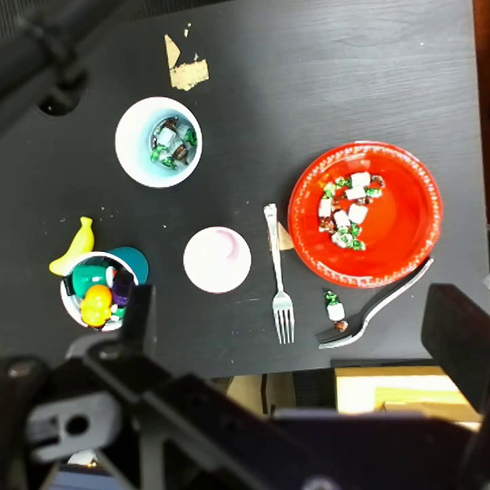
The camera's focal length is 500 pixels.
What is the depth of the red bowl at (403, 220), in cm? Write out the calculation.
Physical size ≈ 17.6 cm
Edges: (292, 238), (438, 190)
Size in pixels = sqrt((438 - 292)^2 + (238 - 190)^2) = 154 px
Distance = focal length * physical size / size in pixels = 500 * 17.6 / 154 = 57.1 cm
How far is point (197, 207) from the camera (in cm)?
67.8
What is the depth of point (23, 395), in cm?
9.9
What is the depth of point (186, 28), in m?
0.633
